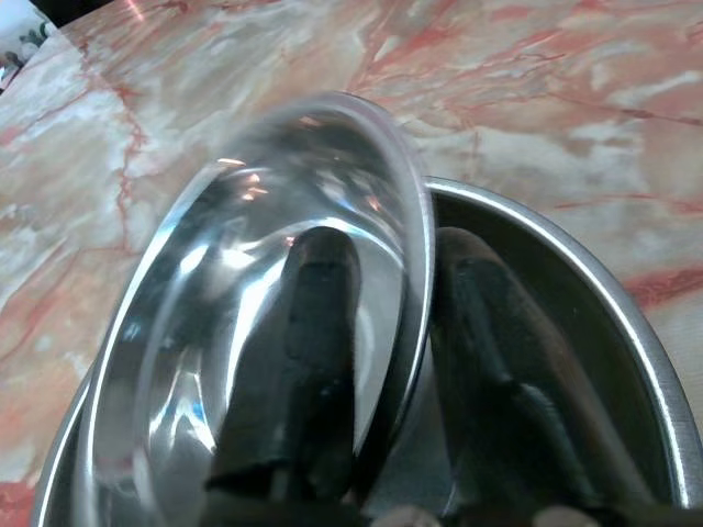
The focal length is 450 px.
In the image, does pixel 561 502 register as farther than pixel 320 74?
No

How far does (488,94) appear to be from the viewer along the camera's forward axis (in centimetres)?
24.2

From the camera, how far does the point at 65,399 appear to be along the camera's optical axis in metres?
0.228

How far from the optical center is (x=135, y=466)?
0.146m

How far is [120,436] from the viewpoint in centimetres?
15.0

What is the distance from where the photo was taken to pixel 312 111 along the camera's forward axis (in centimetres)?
13.1

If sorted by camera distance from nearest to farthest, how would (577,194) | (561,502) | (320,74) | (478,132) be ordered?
(561,502)
(577,194)
(478,132)
(320,74)

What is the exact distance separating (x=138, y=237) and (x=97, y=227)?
0.186 feet

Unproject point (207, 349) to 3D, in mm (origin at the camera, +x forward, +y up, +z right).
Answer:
(170, -37, -55)

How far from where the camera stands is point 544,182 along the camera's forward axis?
0.627 ft

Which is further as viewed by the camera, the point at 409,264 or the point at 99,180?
the point at 99,180

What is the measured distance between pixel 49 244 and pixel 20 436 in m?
0.165

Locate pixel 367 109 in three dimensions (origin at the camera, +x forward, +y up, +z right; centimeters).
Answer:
(11.6, 3.8, 0.5)

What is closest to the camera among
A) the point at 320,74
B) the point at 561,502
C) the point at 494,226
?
the point at 561,502

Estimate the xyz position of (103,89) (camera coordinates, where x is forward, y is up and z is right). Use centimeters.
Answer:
(52.5, 19.5, -29.4)

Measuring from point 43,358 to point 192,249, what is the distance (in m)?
0.156

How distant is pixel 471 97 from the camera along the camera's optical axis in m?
0.246

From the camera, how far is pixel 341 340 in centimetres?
6.5

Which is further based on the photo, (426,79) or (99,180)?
(99,180)

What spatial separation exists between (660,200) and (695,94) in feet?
0.202

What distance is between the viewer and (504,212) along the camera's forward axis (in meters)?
0.146

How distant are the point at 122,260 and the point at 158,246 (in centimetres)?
13.2

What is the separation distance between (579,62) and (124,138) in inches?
14.66
